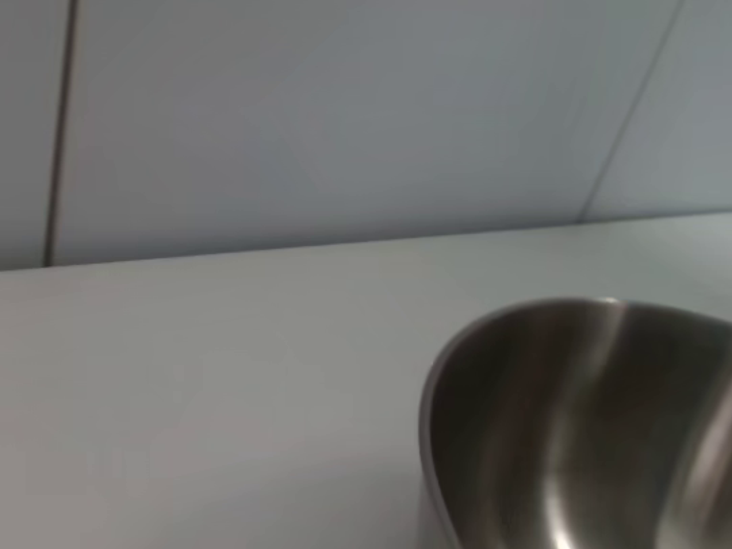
Prompt: Of the spot at pixel (11, 519) and the spot at pixel (709, 196), which is a longer way from the camera?
Response: The spot at pixel (709, 196)

Prompt: Estimate how far from the lens the spot at pixel (65, 507) is. (in cm)
Response: 27.4 centimeters

Prompt: Work out whether the spot at pixel (175, 250) or the spot at pixel (601, 403) is the more distant one.
Response: The spot at pixel (175, 250)

Prompt: Camera-wise, the spot at pixel (679, 172) or the spot at pixel (52, 263), which is closer?
Response: The spot at pixel (52, 263)

Prompt: Kindly provide the distance between the spot at pixel (52, 263) and the spot at pixel (175, 250). (in cm)
Response: 6.3 centimeters

Prompt: Measure how far the spot at pixel (709, 196) and the spot at pixel (679, 172) are from each other. (in cm)
Response: 6.3 centimeters

Prompt: Could you tell me how far apart the spot at pixel (65, 507) and the spot at pixel (11, 519) really are in cm?
Response: 1.7 centimeters

